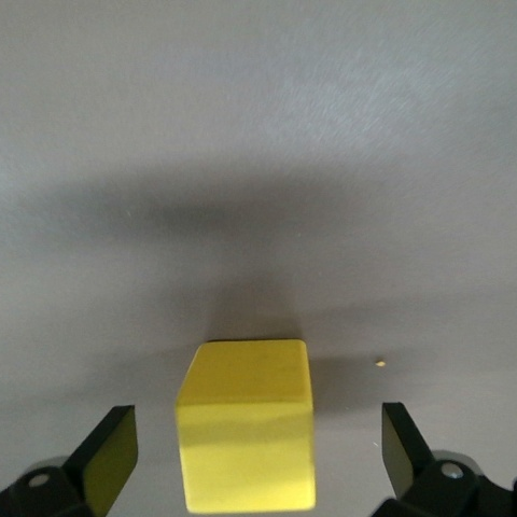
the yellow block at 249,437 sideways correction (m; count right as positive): -0.003
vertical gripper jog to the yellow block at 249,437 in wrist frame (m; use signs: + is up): -0.003
